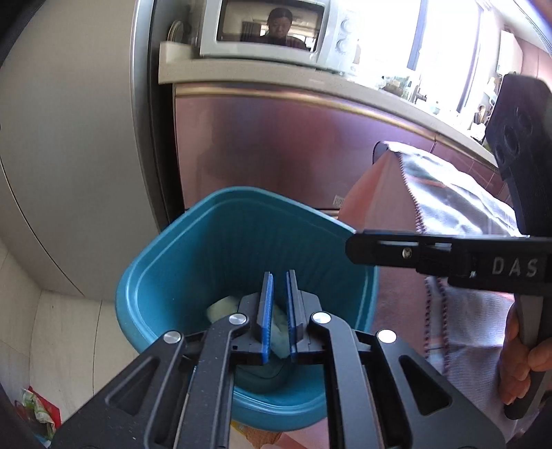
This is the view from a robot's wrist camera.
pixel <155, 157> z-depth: 39.9 cm.
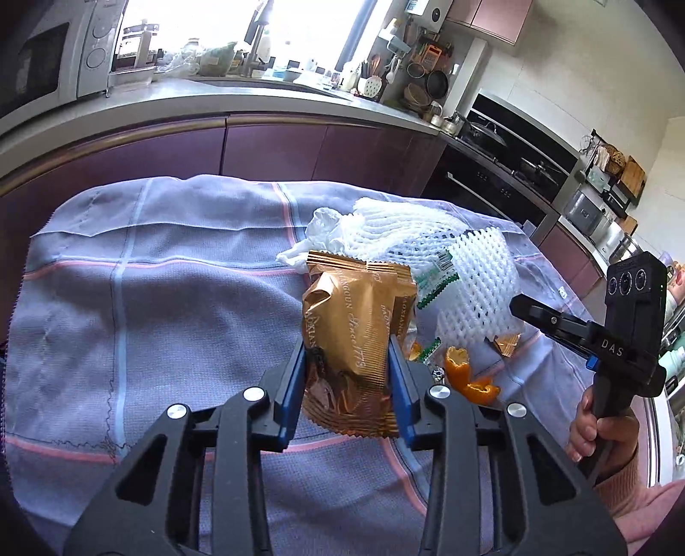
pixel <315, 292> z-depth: 10.8 cm.
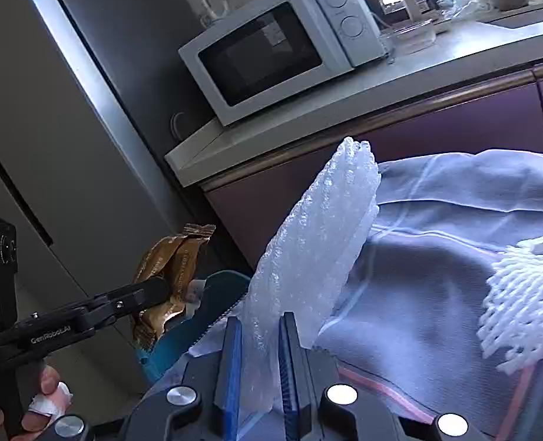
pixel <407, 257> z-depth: 28.7 cm.
